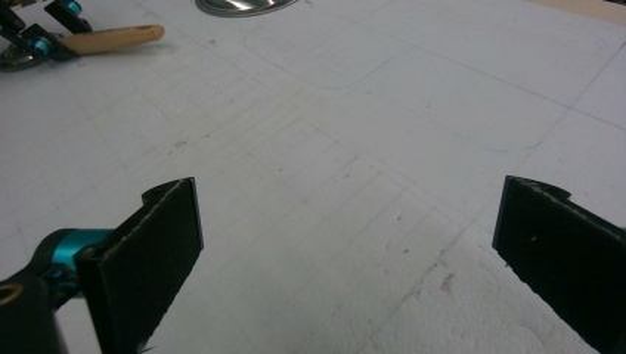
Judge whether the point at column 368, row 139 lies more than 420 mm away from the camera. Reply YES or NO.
NO
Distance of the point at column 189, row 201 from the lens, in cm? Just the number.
8.5
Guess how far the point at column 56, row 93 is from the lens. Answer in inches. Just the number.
11.8
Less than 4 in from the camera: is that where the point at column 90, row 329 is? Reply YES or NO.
NO
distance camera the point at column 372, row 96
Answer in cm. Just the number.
24.9
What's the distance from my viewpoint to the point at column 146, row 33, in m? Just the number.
0.317
